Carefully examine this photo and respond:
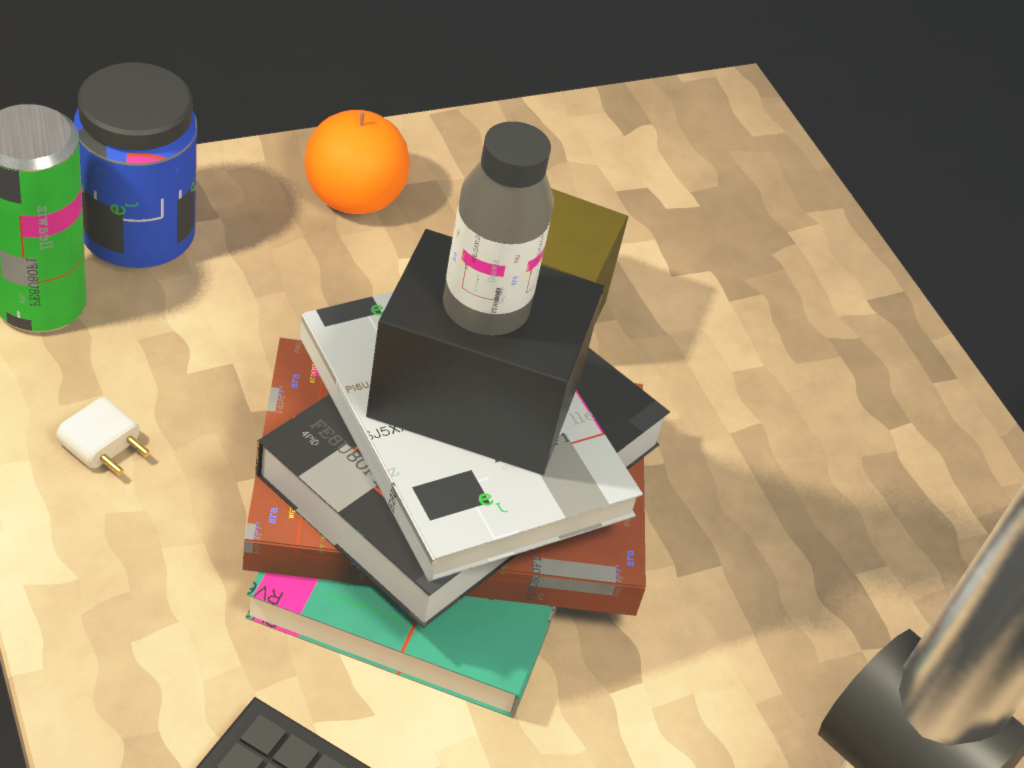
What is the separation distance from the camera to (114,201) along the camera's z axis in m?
1.021

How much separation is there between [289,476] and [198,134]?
1.473 m

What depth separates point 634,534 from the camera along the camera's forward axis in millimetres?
927

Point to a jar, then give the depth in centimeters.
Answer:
[137,164], 99.9 centimeters

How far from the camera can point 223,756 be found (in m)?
0.844

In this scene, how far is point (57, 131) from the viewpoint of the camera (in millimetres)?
942

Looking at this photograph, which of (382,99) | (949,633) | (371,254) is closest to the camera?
(949,633)

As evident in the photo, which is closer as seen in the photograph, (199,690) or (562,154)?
(199,690)

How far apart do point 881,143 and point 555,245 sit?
156.6cm

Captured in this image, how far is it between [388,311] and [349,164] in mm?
265

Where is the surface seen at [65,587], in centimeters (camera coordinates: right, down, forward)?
(-23.2, 10.6, 91.0)

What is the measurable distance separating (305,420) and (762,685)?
0.281 metres

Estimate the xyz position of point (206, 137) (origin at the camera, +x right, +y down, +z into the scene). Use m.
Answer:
(-0.400, -0.322, 2.287)

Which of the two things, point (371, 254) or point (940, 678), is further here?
point (371, 254)

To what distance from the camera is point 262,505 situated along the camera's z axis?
90.4 centimetres

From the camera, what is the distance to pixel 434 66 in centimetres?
245.4

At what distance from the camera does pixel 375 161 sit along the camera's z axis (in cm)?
108.6

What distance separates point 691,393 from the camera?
106.7cm

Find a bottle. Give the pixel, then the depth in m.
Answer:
(500,231), 0.790 m
